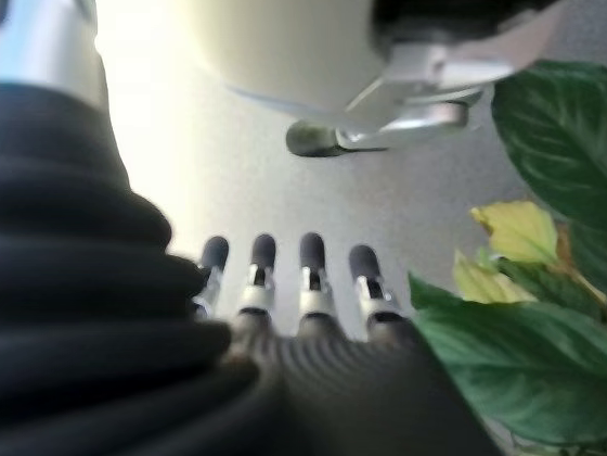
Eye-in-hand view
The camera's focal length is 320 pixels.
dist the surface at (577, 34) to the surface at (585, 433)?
0.690 metres
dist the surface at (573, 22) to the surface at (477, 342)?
0.666 metres
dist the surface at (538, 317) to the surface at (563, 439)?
0.084 metres
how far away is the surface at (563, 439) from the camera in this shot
0.228 metres
